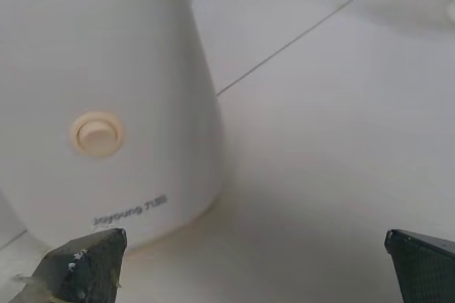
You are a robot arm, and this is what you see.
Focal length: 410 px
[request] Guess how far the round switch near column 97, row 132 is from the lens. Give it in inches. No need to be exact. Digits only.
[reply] 7
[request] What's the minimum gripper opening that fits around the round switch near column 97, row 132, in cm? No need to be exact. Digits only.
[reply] 2
